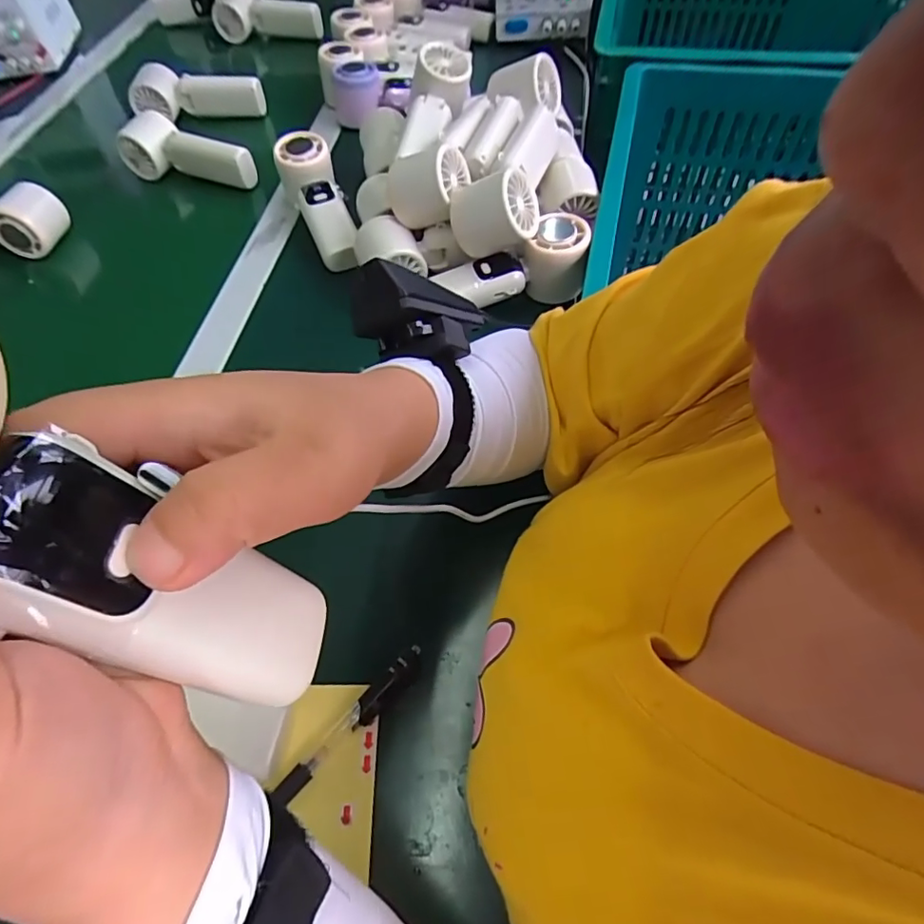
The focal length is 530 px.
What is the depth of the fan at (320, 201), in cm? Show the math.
Endpoints: (293, 131), (342, 271)
Actual size ≈ 15.2 cm
Apparent size = √((342 − 293)² + (271 − 131)²) = 148 px
Distance from the camera = focal length × actual size ÷ apparent size = 530 × 15.2 ÷ 148 = 54.4 cm
